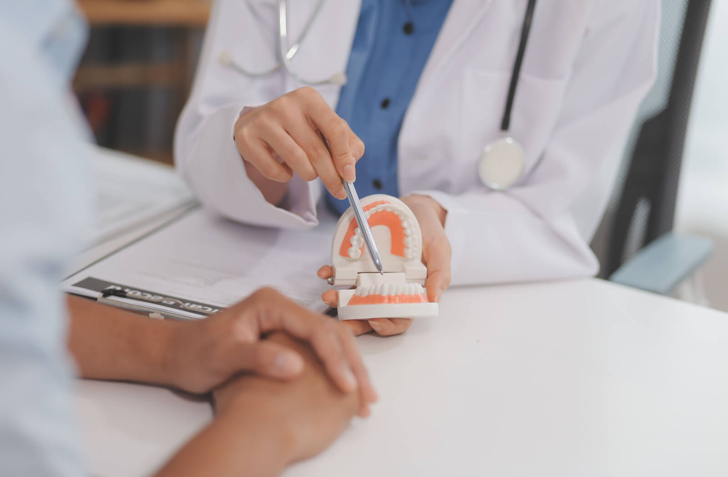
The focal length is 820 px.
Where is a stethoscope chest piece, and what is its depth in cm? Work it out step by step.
Location: (502, 163)
Edge pixels: (490, 187), (513, 139)
Apparent size = √((513 - 490)² + (187 - 139)²) = 53 px
True size ≈ 5.2 cm
Depth = focal length × true size / apparent size = 820 × 5.2 / 53 = 80.5 cm
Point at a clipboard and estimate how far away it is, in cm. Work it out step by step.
Location: (207, 267)
Edge pixels: (61, 283), (327, 256)
Apparent size = √((327 - 61)² + (283 - 256)²) = 267 px
True size ≈ 22.8 cm
Depth = focal length × true size / apparent size = 820 × 22.8 / 267 = 70.0 cm
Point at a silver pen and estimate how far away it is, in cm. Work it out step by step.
Location: (360, 216)
Edge pixels: (319, 131), (383, 273)
Apparent size = √((383 - 319)² + (273 - 131)²) = 156 px
True size ≈ 11.9 cm
Depth = focal length × true size / apparent size = 820 × 11.9 / 156 = 62.6 cm
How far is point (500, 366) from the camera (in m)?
0.60
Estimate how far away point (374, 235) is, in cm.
64.7
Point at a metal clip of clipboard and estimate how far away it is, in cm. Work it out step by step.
Location: (144, 307)
Edge pixels: (99, 295), (208, 315)
Apparent size = √((208 - 99)² + (315 - 295)²) = 111 px
True size ≈ 8.3 cm
Depth = focal length × true size / apparent size = 820 × 8.3 / 111 = 61.3 cm
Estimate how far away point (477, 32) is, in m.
0.80
